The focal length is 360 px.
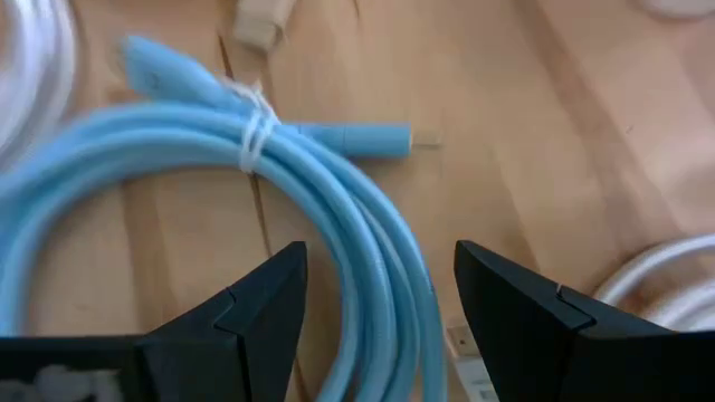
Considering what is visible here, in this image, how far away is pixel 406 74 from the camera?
0.137 meters

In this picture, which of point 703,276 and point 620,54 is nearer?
point 703,276

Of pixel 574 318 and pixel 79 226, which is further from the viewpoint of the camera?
pixel 79 226

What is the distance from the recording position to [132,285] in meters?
0.115

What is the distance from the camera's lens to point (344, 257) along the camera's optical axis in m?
0.107

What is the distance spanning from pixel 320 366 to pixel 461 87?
0.360 feet

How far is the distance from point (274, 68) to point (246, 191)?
48 mm

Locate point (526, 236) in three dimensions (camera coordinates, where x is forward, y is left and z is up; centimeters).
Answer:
(12.4, -5.9, -1.3)

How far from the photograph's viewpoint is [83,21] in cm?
13.8

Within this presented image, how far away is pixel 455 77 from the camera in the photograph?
0.138 metres

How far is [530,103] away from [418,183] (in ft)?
0.179

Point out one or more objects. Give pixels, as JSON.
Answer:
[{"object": "blue strand", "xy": [369, 251]}]

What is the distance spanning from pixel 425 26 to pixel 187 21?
9.3 centimetres

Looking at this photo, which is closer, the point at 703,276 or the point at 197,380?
the point at 197,380

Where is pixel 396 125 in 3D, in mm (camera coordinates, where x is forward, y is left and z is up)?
(124, -14, 25)

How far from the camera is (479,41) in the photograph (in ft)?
0.466

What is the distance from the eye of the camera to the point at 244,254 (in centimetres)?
11.9

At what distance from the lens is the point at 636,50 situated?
144 mm
